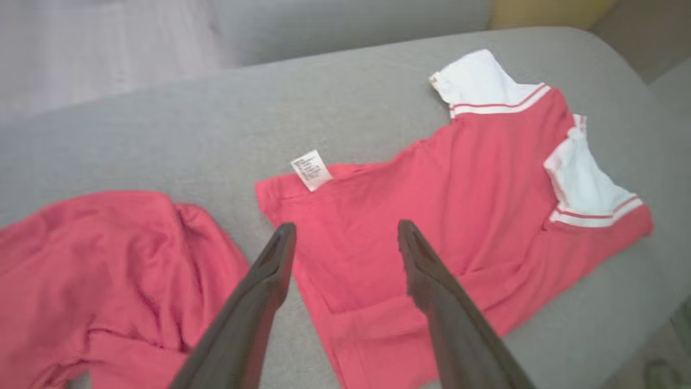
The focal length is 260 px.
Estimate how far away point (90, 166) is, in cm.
24.2
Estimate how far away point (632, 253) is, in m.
0.316
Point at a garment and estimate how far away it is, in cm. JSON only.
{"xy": [521, 214], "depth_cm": 27.6}
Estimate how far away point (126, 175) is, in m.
0.242
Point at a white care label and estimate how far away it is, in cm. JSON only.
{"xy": [308, 165], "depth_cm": 23.3}
